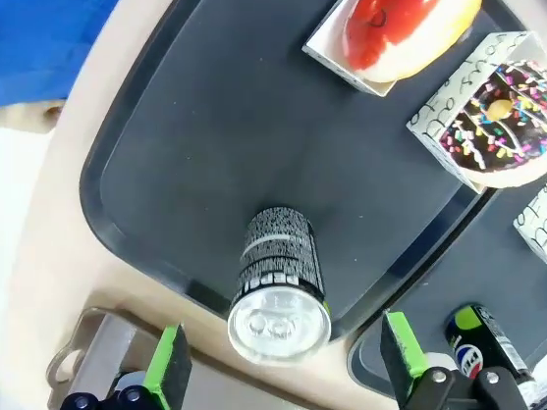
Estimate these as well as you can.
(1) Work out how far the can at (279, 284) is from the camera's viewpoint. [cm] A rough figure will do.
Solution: 16 cm, roughly.
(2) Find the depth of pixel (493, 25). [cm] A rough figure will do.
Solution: Roughly 20 cm.
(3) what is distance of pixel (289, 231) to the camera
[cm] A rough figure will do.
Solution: Its depth is about 21 cm.
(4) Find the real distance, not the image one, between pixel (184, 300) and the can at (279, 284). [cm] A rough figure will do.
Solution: Around 17 cm, point to point.
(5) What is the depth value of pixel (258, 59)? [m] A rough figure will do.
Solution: 0.22 m from the camera.
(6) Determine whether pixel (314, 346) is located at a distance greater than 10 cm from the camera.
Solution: yep
